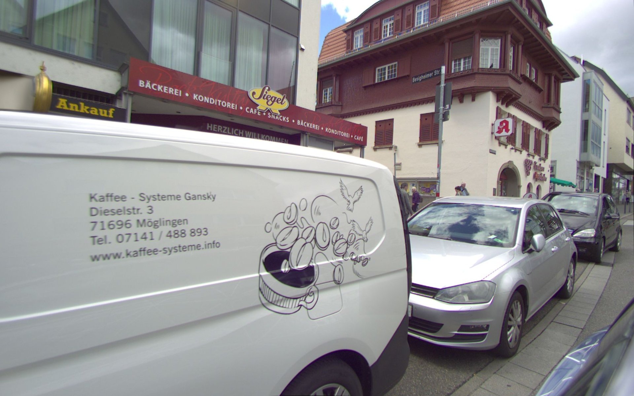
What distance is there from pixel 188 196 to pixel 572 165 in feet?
103

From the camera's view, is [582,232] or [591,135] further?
[591,135]

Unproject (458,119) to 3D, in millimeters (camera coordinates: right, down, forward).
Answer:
(7517, -3714, 16965)

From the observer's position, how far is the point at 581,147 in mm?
25296

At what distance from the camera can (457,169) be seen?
53.4 ft

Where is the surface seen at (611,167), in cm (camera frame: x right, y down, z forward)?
(3169, -269, 3478)

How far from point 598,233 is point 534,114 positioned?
45.9 feet

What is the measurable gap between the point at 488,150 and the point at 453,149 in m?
1.96

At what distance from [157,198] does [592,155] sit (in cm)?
3268

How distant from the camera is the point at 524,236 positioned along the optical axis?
11.6ft

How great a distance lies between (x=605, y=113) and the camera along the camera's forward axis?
30573 millimetres

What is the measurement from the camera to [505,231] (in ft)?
15.0

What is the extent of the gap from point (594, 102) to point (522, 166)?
1367 cm

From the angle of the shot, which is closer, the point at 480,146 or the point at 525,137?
the point at 480,146

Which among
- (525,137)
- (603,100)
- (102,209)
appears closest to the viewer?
(102,209)

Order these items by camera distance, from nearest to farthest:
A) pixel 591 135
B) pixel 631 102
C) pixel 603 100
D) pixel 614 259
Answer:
pixel 614 259 < pixel 591 135 < pixel 603 100 < pixel 631 102

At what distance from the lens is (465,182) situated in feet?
47.5

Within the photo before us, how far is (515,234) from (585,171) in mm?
29825

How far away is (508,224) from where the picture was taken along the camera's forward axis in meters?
4.56

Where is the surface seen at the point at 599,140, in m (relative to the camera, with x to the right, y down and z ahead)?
(22.92, -4.13, 26.25)

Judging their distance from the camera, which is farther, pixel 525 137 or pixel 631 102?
pixel 631 102

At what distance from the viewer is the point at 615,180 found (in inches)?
1360

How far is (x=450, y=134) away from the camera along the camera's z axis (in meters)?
16.6
